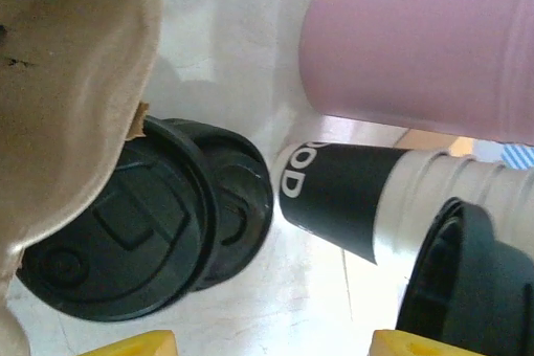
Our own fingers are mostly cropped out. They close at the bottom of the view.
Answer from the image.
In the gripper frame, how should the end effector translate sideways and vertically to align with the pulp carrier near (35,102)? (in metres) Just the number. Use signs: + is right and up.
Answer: [-0.07, 0.05]
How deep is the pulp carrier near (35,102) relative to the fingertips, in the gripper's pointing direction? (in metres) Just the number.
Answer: 0.05
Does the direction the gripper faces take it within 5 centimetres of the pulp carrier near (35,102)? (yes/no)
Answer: no
